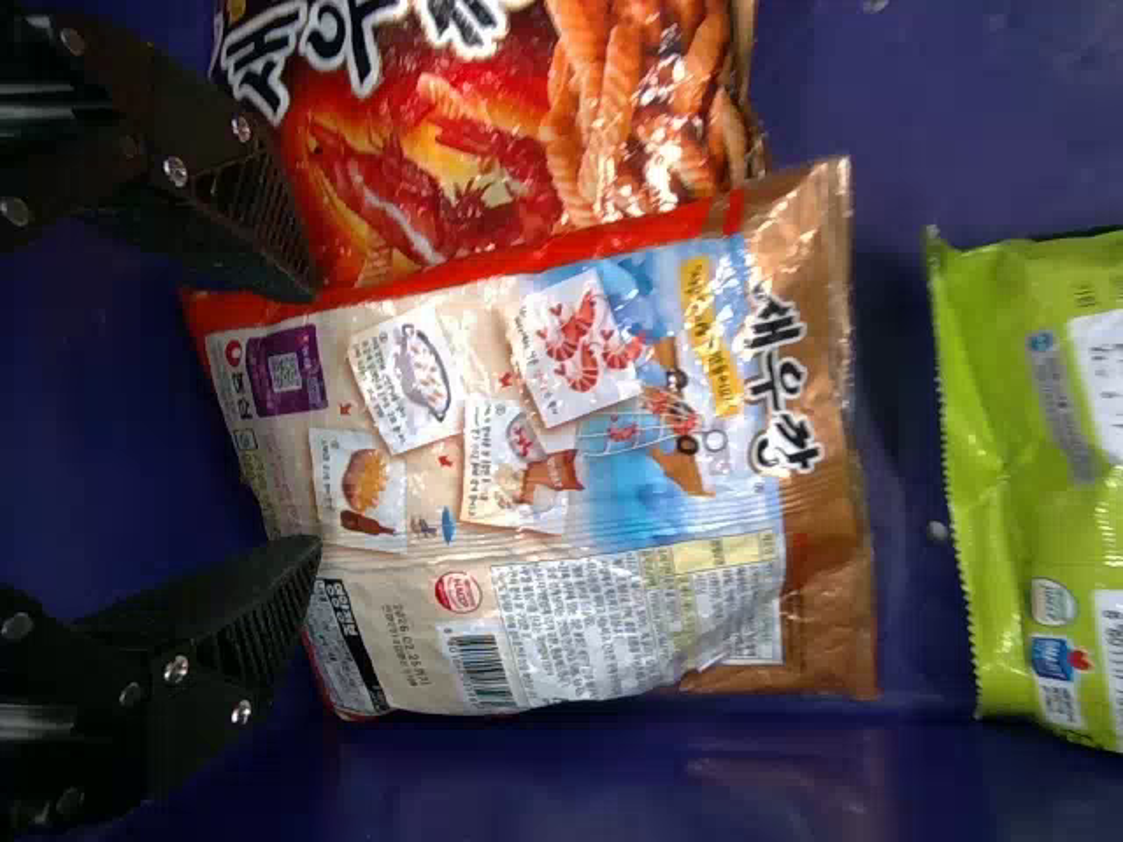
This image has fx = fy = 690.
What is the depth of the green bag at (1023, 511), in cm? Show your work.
Physical size: about 13.6 cm
Opposite edges: (1023, 239), (1023, 716)
Size in pixels = 716 - 239 = 477 px
Distance = focal length * physical size / size in pixels = 690 * 13.6 / 477 = 19.7 cm
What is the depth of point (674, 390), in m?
0.196
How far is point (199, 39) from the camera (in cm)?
26.4
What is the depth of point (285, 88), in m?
0.239
